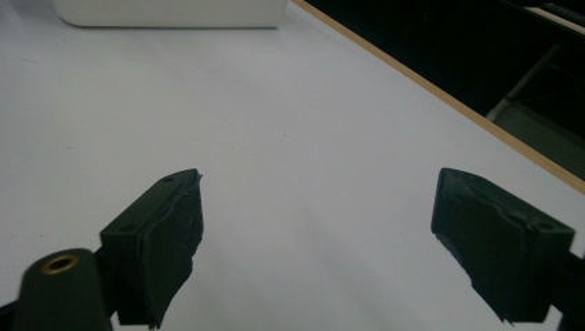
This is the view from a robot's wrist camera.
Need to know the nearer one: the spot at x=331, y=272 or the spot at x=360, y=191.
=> spot at x=331, y=272
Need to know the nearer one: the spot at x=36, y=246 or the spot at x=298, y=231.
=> spot at x=36, y=246
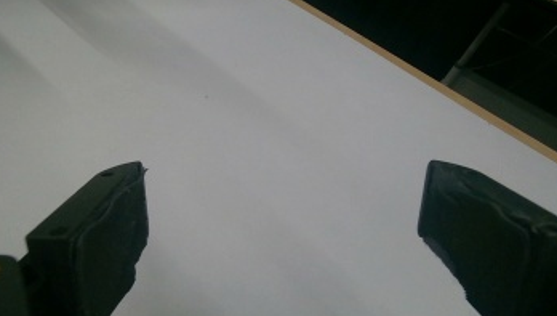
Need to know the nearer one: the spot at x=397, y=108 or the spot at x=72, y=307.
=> spot at x=72, y=307
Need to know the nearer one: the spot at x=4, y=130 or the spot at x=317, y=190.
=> spot at x=4, y=130
